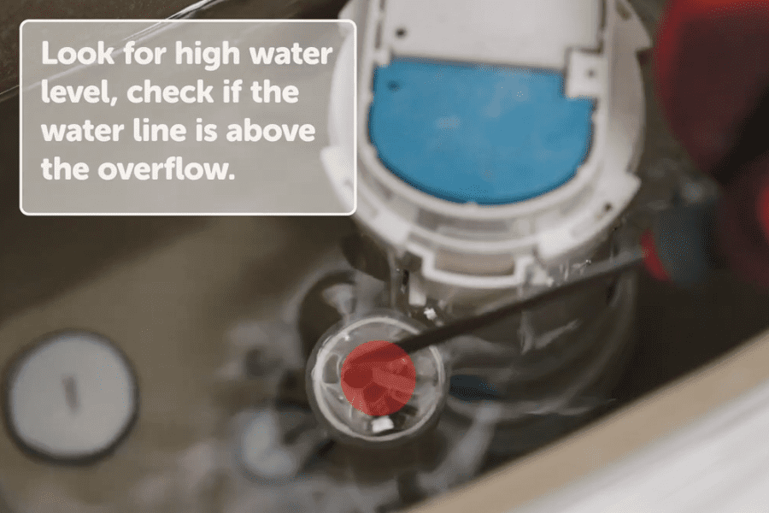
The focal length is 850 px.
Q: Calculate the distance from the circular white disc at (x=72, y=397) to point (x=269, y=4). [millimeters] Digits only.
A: 115
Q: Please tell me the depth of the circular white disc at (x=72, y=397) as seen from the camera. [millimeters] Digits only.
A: 223
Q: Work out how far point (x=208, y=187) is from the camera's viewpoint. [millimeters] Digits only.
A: 229
